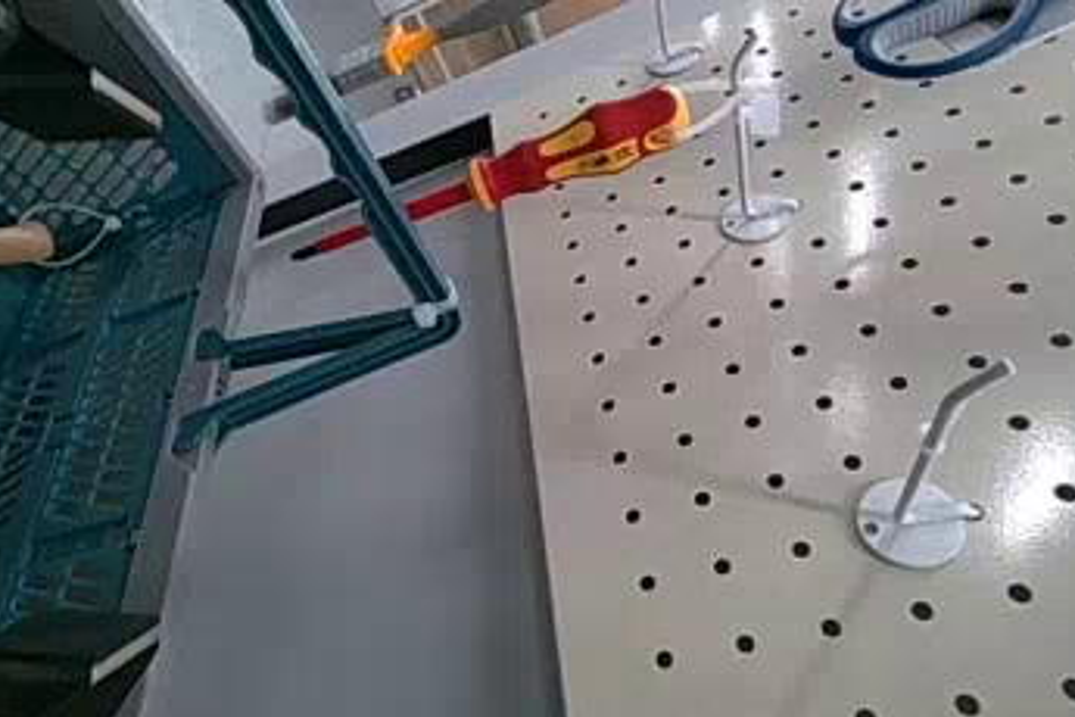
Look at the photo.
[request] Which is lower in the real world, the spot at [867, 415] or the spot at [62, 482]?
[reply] the spot at [867, 415]
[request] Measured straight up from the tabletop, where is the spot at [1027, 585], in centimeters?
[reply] 3.3 cm
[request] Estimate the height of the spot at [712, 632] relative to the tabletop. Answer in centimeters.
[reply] 3.4 cm
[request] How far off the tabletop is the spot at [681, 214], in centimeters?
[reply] 3.2 cm
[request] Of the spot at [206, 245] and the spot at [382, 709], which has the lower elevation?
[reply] the spot at [382, 709]
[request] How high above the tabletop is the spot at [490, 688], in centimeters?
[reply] 0.0 cm
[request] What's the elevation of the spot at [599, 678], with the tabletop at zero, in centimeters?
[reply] 3.4 cm
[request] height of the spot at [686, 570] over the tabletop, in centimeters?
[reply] 3.4 cm
